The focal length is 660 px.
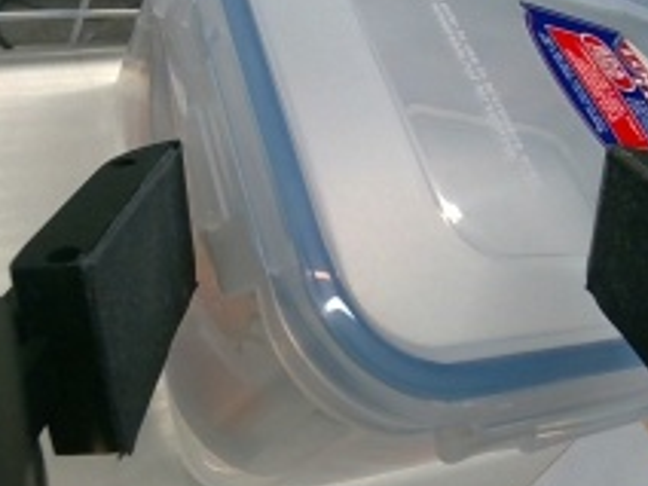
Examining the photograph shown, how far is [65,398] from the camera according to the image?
0.077m

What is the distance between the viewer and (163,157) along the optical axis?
0.326 feet

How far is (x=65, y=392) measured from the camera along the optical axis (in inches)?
3.03

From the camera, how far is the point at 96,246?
2.95 inches

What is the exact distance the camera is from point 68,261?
7.4cm
